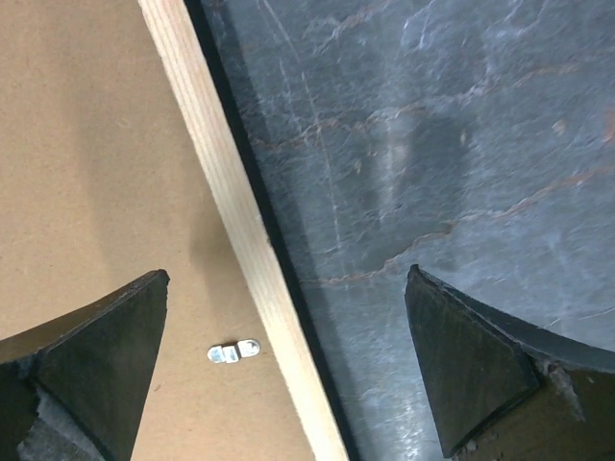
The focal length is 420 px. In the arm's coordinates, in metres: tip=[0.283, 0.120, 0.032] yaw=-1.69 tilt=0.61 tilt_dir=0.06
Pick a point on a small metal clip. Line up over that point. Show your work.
Small metal clip: at (233, 351)
Spot straight below the gripper: (293, 254)
Gap right in the image: about -0.025 m
Gap up in the image: about -0.043 m
Image right, in the arm's axes = (cos(yaw), sin(yaw)) = (cos(-1.69), sin(-1.69)) = (-0.119, -0.993)
Image up, in the arm's axes = (-sin(yaw), cos(yaw)) = (0.993, -0.119)
Move = gap right * image right + gap up * image up = -0.025 * (-0.119, -0.993) + (-0.043) * (0.993, -0.119) = (-0.040, 0.030) m
Target = tip + move = (0.283, 0.120) + (-0.040, 0.030) = (0.243, 0.150) m
Length of the move = sqrt((-0.040)^2 + 0.030^2) = 0.050 m
Lined up already (within 0.02 m)? 0.050 >= 0.02, so no
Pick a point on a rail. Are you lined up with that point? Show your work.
Rail: at (211, 163)
Spot straight below the gripper: (293, 254)
Gap right in the image: about -0.027 m
Gap up in the image: about 0.040 m
Image right, in the arm's axes = (cos(yaw), sin(yaw)) = (cos(-1.69), sin(-1.69)) = (-0.119, -0.993)
Image up, in the arm's axes = (-sin(yaw), cos(yaw)) = (0.993, -0.119)
Move = gap right * image right + gap up * image up = -0.027 * (-0.119, -0.993) + 0.040 * (0.993, -0.119) = (0.043, 0.022) m
Target = tip + move = (0.283, 0.120) + (0.043, 0.022) = (0.326, 0.142) m
Length of the move = sqrt(0.043^2 + 0.022^2) = 0.048 m
Lined up (within 0.02 m)? 0.048 >= 0.02, so no
